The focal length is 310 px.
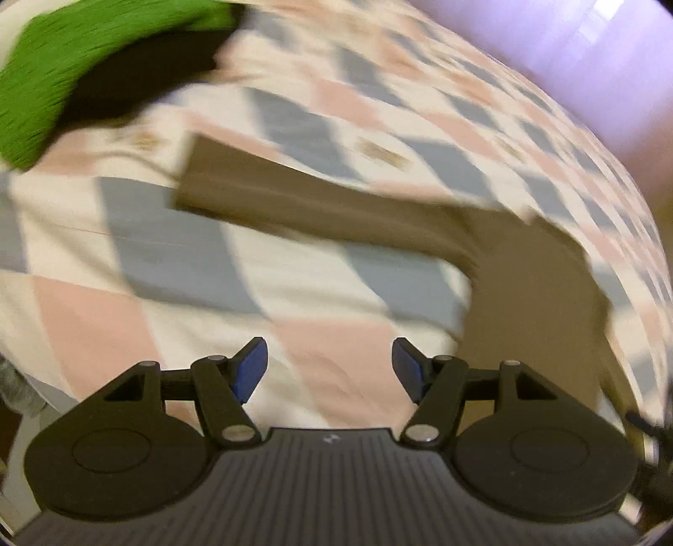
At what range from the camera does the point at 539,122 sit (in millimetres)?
760

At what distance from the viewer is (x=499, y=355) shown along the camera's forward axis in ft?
1.146

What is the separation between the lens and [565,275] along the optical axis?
0.458 meters

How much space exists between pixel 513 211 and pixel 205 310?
1.725 ft

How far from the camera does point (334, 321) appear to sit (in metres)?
0.320

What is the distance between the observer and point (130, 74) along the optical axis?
22.8cm

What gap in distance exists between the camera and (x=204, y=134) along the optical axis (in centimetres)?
31.2

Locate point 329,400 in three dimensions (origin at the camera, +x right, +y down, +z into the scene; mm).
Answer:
(-6, 130, 293)

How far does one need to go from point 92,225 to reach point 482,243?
490 mm

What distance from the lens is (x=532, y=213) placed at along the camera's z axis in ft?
1.701

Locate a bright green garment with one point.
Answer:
(55, 80)

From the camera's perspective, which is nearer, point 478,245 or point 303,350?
point 303,350

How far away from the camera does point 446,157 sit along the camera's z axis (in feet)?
1.635

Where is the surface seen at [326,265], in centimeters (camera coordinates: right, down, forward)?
(-1.0, -0.6, 33.6)

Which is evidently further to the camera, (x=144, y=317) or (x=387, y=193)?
(x=387, y=193)

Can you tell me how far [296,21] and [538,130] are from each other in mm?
736

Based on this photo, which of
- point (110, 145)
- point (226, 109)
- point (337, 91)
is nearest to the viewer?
point (110, 145)

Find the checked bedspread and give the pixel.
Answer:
[168,261]

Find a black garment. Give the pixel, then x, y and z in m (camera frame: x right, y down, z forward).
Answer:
(143, 76), at (-0.211, -0.214, 0.244)

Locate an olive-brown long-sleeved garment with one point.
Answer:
[534,303]

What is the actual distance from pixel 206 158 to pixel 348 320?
233 millimetres
